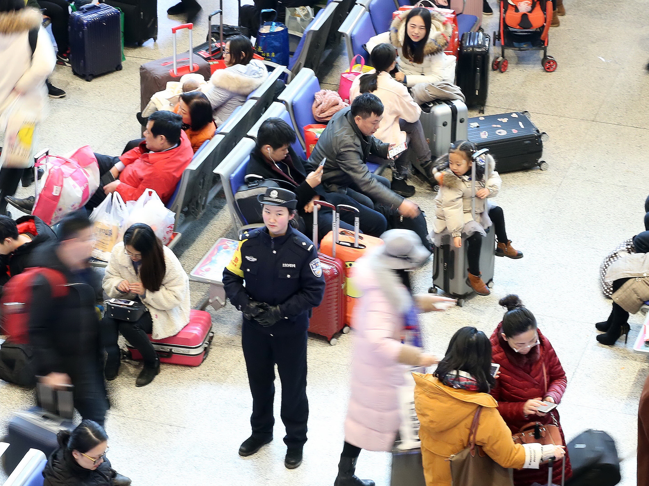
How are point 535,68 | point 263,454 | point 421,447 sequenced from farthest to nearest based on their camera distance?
point 535,68
point 263,454
point 421,447

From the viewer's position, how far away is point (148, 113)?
65.2 feet

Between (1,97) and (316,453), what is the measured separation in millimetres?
4015

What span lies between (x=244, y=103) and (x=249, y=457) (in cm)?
536

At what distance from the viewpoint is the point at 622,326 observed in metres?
16.8

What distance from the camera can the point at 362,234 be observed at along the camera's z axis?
17533 millimetres

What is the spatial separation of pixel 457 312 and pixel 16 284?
191 inches

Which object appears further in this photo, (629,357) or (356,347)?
(629,357)

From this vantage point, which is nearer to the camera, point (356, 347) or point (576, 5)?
point (356, 347)

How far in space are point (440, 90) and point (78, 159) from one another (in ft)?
10.6

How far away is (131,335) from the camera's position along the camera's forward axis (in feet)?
52.6

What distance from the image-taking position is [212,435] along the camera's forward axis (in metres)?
15.3

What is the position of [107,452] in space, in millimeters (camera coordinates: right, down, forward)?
(-1316, 1272, 15065)

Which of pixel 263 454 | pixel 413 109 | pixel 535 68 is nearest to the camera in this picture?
pixel 263 454

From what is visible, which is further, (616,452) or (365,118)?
(365,118)

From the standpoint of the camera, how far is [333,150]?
1741 cm

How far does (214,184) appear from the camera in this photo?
63.8ft

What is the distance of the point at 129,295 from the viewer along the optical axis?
16012 millimetres

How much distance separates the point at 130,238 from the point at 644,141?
7722 mm

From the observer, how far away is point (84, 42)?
75.8 ft

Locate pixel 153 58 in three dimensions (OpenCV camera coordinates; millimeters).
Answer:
(-1677, -1821, 24424)

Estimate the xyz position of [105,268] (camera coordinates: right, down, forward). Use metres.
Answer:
(-1.48, 0.17, 16.76)

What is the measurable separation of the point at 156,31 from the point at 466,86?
4.10m
